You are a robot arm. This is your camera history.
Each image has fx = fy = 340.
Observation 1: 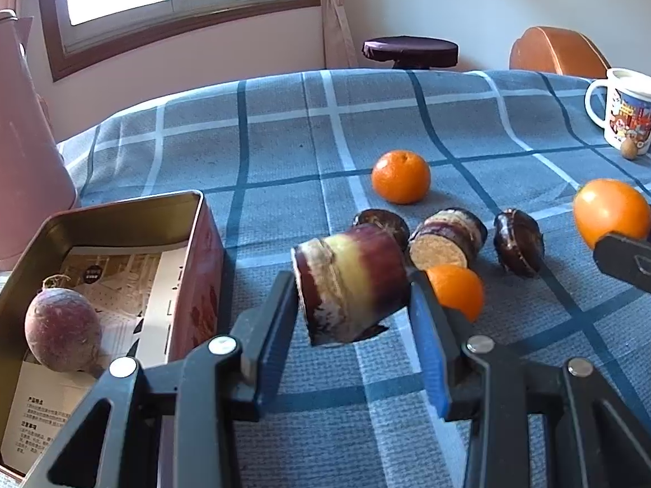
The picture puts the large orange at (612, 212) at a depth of 11.2 cm.
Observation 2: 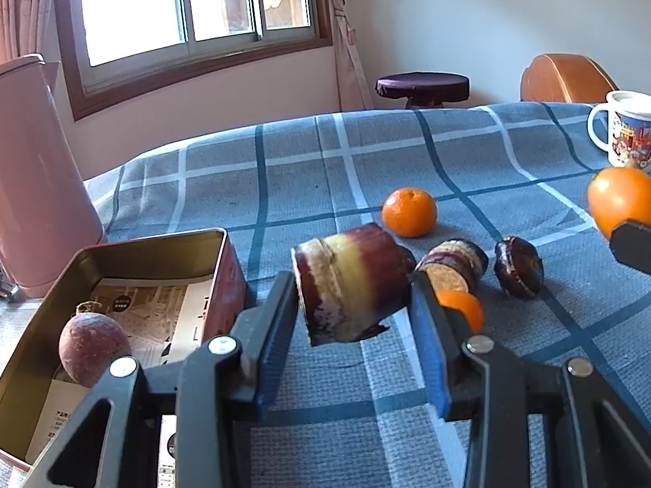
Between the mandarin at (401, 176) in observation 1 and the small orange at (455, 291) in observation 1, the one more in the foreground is the small orange.
